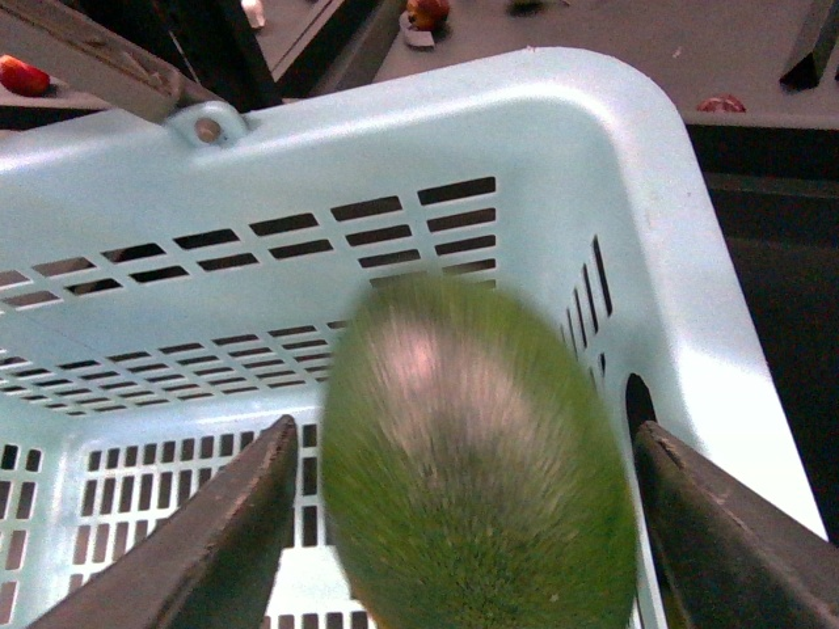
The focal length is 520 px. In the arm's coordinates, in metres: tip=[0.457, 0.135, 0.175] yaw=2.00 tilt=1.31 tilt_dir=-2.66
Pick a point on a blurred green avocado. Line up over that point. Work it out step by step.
Blurred green avocado: pixel (471, 460)
Spot straight below the gripper: (461, 437)
Gap right in the picture ≈ 0.002 m
Gap up in the picture ≈ -0.008 m
Picture right, in the arm's axes = (cos(yaw), sin(yaw)) = (cos(2.00), sin(2.00)) = (-0.416, 0.909)
Picture up, in the arm's axes = (-sin(yaw), cos(yaw)) = (-0.909, -0.416)
Move = gap right × picture right + gap up × picture up = 0.002 × (-0.416, 0.909) + (-0.008) × (-0.909, -0.416) = (0.006, 0.005) m
Target = tip + move = (0.457, 0.135) + (0.006, 0.005) = (0.463, 0.140) m
Distance to move = √(0.006² + 0.005²) = 0.008 m
Lined up before moving (within 0.02 m)? 0.008 < 0.02, so yes
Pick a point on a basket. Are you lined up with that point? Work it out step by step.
Basket: pixel (434, 113)
Spot straight below the gripper: (461, 437)
Gap right in the picture ≈ -0.001 m
Gap up in the picture ≈ 0.087 m
Picture right, in the arm's axes = (cos(yaw), sin(yaw)) = (cos(2.00), sin(2.00)) = (-0.416, 0.909)
Picture up, in the arm's axes = (-sin(yaw), cos(yaw)) = (-0.909, -0.416)
Move = gap right × picture right + gap up × picture up = -0.001 × (-0.416, 0.909) + 0.087 × (-0.909, -0.416) = (-0.079, -0.037) m
Target = tip + move = (0.457, 0.135) + (-0.079, -0.037) = (0.378, 0.098) m
Distance to move = √((-0.079)² + (-0.037)²) = 0.087 m
Lined up (within 0.02 m)? 0.087 ≥ 0.02, so no
